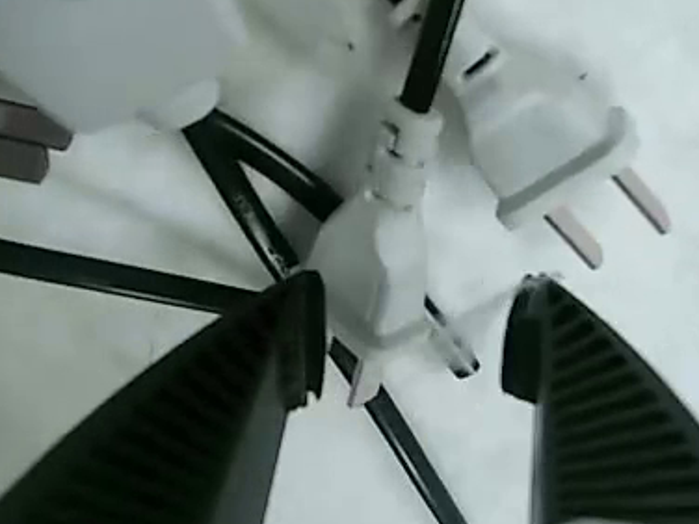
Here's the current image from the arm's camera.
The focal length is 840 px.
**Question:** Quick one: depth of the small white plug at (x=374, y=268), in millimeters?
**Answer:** 121

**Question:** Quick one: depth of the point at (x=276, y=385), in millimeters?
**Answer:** 117

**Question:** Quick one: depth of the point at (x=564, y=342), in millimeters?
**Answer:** 112

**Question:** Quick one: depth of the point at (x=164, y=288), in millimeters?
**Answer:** 134

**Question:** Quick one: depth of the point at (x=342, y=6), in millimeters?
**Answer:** 119

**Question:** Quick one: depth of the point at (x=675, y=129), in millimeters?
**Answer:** 128

